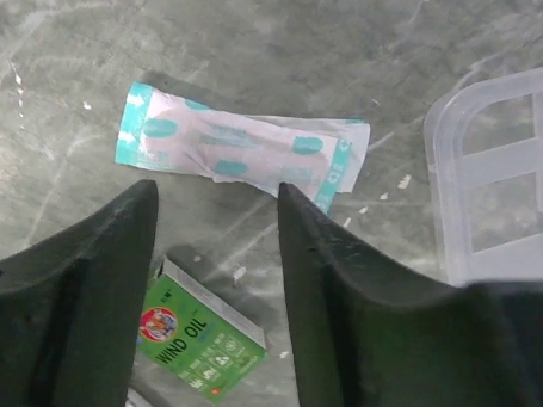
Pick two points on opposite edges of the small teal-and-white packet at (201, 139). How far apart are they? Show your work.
Physical size ≈ 9.2 cm
Edge pixels: (122, 121), (344, 174)
Apparent size = √((344 - 122)² + (174 - 121)²) = 228 px
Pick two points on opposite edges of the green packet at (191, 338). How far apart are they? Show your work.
Physical size ≈ 3.4 cm
Edge pixels: (168, 369), (220, 299)
Apparent size = √((220 - 168)² + (369 - 299)²) = 87 px
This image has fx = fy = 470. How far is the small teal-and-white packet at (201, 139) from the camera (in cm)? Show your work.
Distance from the camera = focal length · physical size / apparent size = 470 · 9.2 / 228 = 19.0 cm
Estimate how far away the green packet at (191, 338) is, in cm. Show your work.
Distance from the camera = focal length · physical size / apparent size = 470 · 3.4 / 87 = 18.4 cm
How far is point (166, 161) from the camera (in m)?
0.187
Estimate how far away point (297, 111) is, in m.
0.189
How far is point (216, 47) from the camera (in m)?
0.180
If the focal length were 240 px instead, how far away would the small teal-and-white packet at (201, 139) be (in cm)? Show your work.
Distance from the camera = focal length · physical size / apparent size = 240 · 9.2 / 228 = 9.7 cm
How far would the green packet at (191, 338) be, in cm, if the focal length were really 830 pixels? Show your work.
Distance from the camera = focal length · physical size / apparent size = 830 · 3.4 / 87 = 32.4 cm
